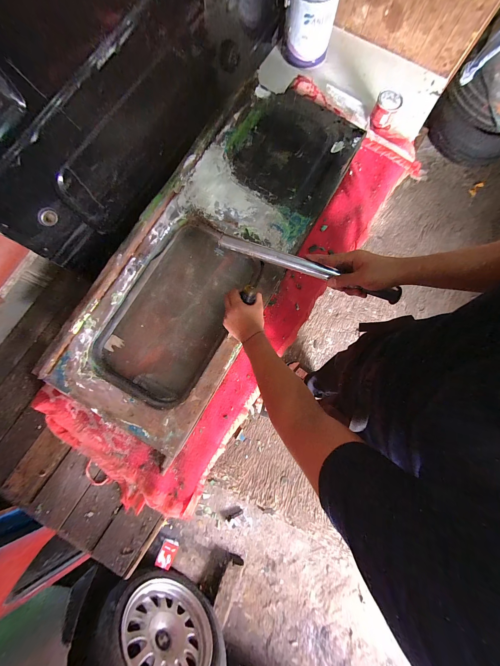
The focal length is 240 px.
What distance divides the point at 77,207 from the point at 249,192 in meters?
0.403

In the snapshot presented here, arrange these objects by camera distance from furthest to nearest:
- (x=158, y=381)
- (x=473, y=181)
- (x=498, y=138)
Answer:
(x=473, y=181), (x=498, y=138), (x=158, y=381)

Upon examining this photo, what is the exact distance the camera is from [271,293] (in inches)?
24.52

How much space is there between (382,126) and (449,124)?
1102mm

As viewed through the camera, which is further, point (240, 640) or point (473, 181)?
point (473, 181)

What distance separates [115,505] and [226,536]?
951 millimetres

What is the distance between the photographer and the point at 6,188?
1.299ft

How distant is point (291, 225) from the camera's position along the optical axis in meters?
0.631

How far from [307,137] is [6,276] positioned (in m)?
0.833

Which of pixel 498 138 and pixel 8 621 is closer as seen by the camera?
pixel 8 621

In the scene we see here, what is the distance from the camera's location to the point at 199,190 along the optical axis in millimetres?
633

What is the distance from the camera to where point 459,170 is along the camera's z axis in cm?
146.9

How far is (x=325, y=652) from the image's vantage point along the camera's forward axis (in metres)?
1.199

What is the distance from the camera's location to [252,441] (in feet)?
4.098

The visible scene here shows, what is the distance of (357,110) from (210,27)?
463 millimetres

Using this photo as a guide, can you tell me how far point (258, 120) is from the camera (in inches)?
26.48

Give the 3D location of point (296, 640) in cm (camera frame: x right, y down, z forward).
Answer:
(23.2, 154.6, 120.5)

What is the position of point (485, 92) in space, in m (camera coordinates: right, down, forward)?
(1.141, -1.167, 1.165)

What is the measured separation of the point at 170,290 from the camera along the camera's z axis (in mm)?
623

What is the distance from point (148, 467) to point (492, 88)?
6.899 feet

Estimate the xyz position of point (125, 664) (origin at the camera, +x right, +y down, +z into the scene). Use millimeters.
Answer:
(-437, 1160, 839)

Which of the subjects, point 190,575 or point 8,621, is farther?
point 190,575

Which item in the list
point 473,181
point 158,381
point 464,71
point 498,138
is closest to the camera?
point 158,381
